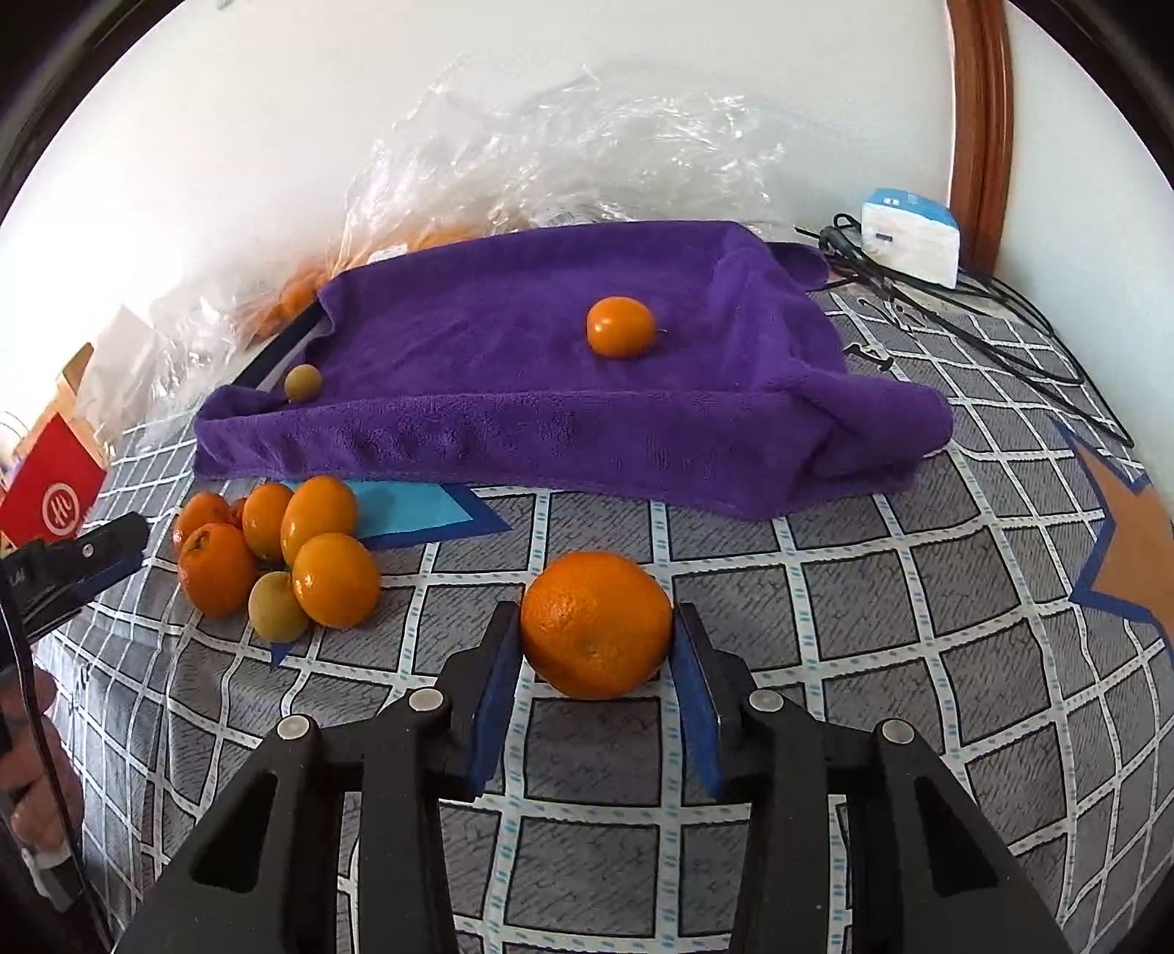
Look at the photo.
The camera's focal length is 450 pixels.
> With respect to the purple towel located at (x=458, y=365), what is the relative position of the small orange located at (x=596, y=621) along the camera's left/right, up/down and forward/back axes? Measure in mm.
Right by 75 millimeters, then down by 101 millimeters, then back by 135 millimeters
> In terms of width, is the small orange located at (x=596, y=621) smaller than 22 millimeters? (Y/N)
N
